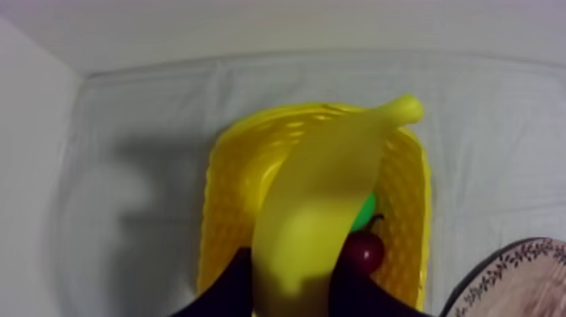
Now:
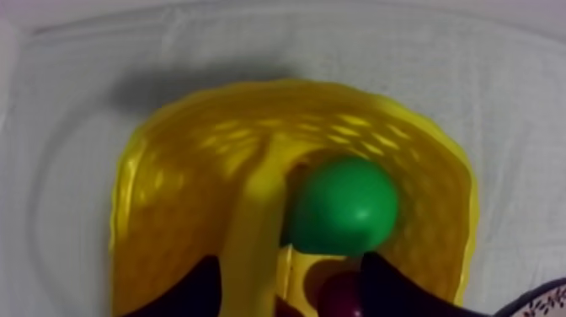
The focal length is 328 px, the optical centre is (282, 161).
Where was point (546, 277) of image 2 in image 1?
[512, 240]
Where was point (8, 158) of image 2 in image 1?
[74, 174]
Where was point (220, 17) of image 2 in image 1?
[251, 67]
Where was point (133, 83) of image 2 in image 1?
[189, 114]
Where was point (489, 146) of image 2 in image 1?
[448, 143]
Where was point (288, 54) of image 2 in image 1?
[301, 91]
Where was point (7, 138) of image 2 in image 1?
[73, 158]
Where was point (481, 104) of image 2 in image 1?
[439, 115]
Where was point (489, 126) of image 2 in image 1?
[447, 130]
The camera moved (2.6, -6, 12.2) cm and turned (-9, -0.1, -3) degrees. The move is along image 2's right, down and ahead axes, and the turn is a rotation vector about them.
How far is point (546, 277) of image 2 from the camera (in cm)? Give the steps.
In image 1: (512, 240)
Lens distortion: too large to triangulate
Estimated depth ≈ 25.2 cm
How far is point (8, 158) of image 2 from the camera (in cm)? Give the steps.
In image 1: (74, 174)
Lens distortion: too large to triangulate
Estimated depth ≈ 29.8 cm
